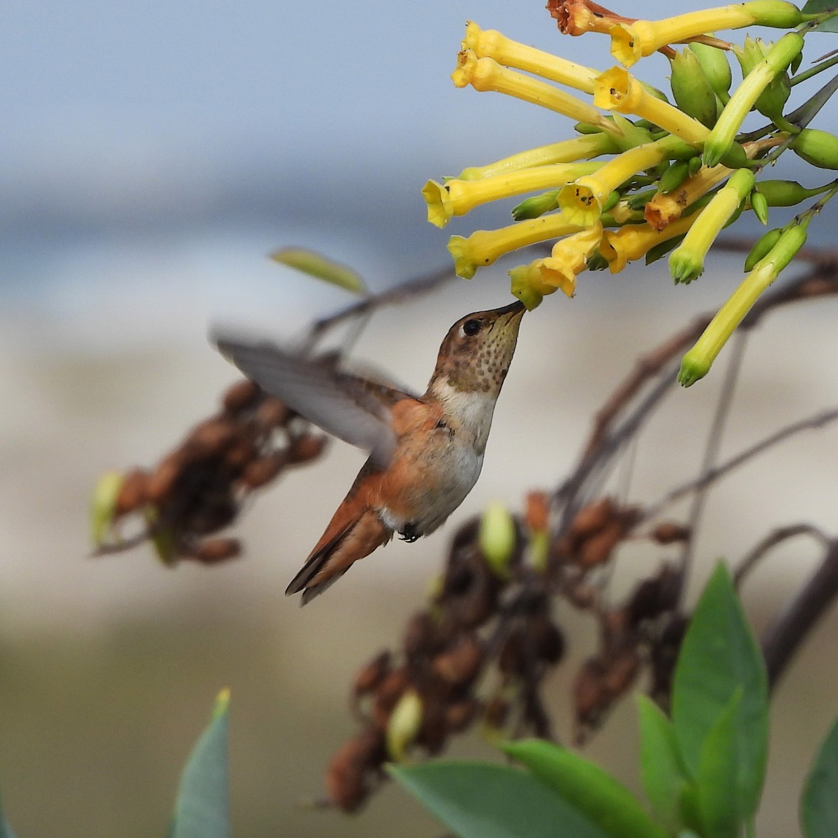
The object referred to as the green leaf seen at (717, 683) is roughly 5.8 centimeters long.
Measured across, the green leaf seen at (717, 683) comes to 2.1 centimeters.
The actual length of the yellow tubular flower seen at (495, 188) is close to 3.5 centimeters.
